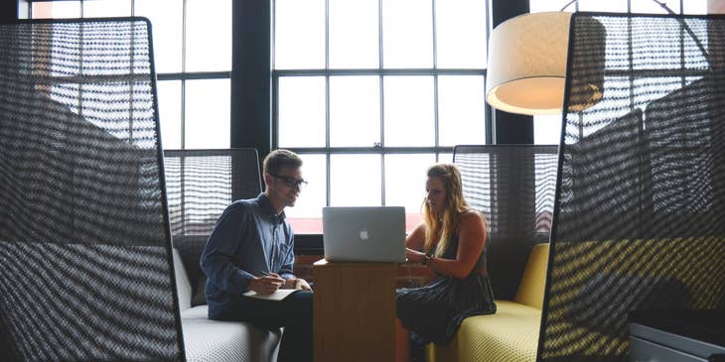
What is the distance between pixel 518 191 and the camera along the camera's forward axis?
9.32 ft

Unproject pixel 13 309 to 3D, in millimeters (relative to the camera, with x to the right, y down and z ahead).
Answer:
(-700, 259, 1123)

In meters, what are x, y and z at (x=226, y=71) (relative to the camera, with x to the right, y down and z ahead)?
(-0.83, -0.67, 3.44)

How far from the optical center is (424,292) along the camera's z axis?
8.20 feet

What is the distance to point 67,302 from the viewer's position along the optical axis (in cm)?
112

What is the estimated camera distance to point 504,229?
2.83m

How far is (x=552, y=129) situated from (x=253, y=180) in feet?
6.01

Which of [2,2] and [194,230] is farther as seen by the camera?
[2,2]

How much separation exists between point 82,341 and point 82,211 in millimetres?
259

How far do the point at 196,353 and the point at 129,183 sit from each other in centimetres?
65

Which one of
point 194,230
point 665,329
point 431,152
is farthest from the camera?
point 431,152

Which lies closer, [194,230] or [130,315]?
[130,315]

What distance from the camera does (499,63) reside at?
2174 millimetres

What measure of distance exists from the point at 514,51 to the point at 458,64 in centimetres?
133

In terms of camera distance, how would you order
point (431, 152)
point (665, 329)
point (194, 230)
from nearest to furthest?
1. point (665, 329)
2. point (194, 230)
3. point (431, 152)

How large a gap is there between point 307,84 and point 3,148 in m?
2.39

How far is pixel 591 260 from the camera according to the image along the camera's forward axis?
1081mm

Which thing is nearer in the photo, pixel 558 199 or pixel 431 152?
pixel 558 199

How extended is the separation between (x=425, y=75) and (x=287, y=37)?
889 mm

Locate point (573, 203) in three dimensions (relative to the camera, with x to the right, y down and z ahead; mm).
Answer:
(409, 44, 1085)

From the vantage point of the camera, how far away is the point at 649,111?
1089 millimetres

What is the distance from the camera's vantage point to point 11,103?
1.15 metres

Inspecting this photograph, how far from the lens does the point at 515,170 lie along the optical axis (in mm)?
2850
